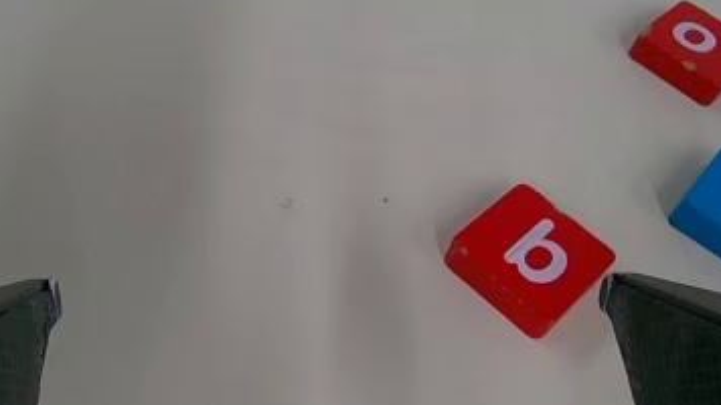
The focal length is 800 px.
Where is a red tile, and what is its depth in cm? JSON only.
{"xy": [525, 256], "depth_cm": 19.3}
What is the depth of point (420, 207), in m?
0.211
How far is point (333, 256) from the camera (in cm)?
19.8
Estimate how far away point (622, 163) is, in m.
0.227
